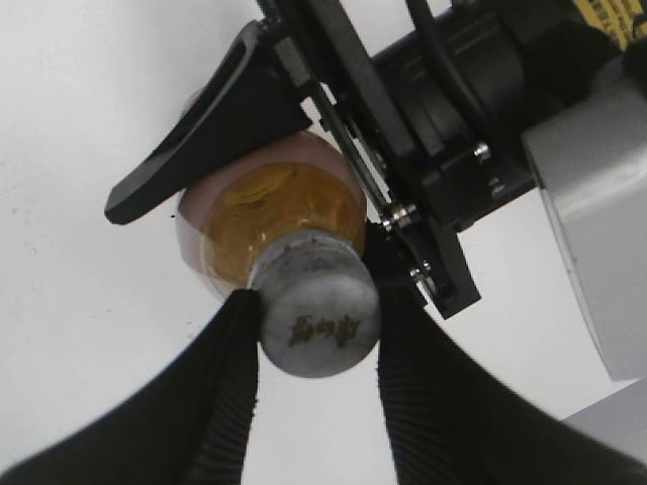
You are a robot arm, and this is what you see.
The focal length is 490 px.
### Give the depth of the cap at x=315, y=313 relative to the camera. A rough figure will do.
About 4 in from the camera.

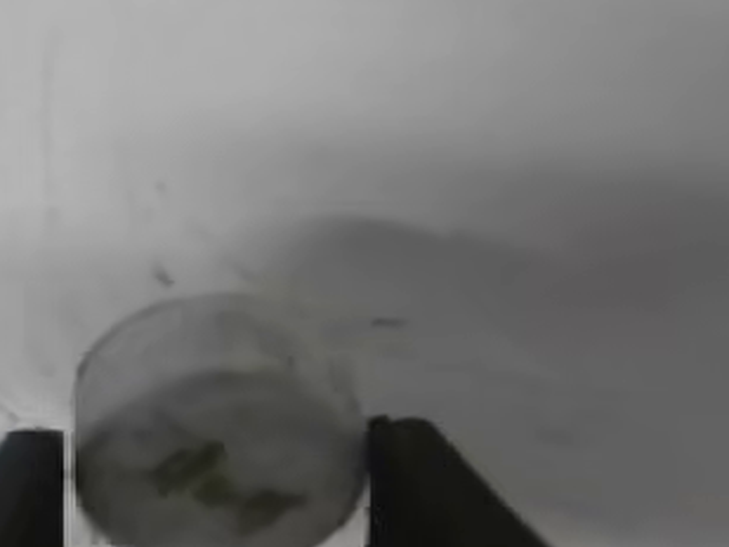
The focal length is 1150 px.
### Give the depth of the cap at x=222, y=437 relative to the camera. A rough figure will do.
About 4 in from the camera.

